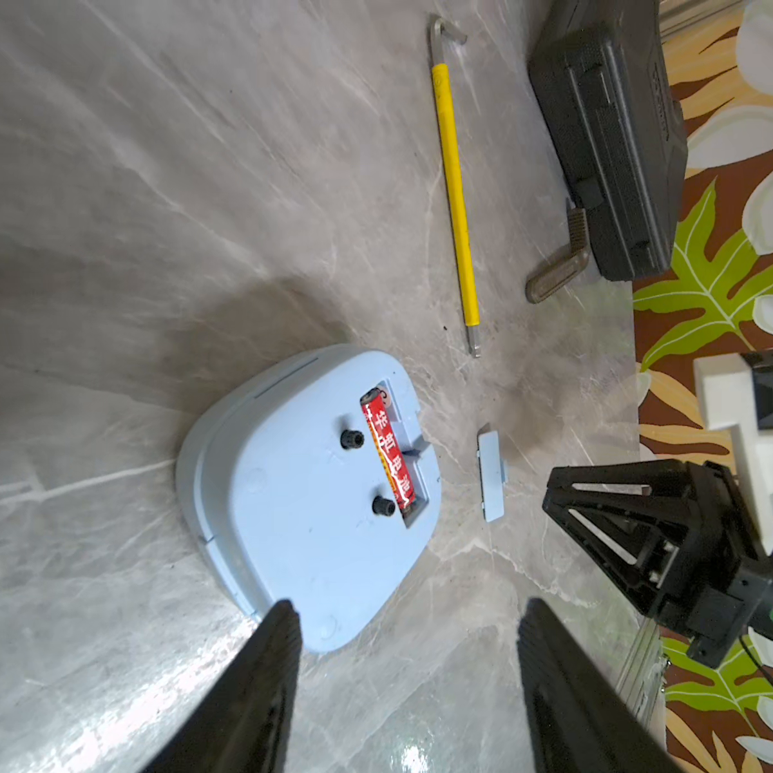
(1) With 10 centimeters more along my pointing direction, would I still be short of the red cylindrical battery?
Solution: No
